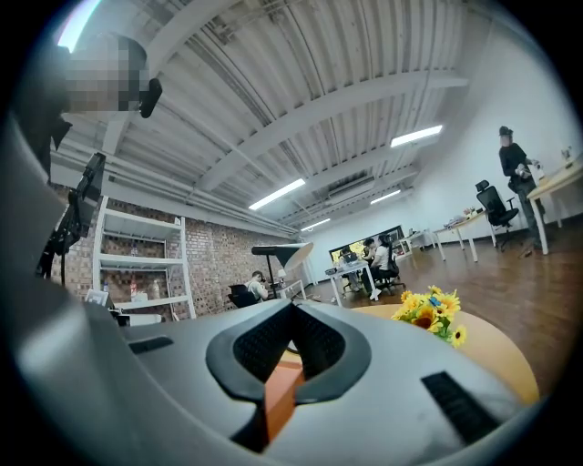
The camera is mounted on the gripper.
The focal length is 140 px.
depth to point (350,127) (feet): 7.2
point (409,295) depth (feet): 0.9
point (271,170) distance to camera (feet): 9.4
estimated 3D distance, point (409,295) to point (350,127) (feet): 9.9
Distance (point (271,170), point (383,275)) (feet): 11.1
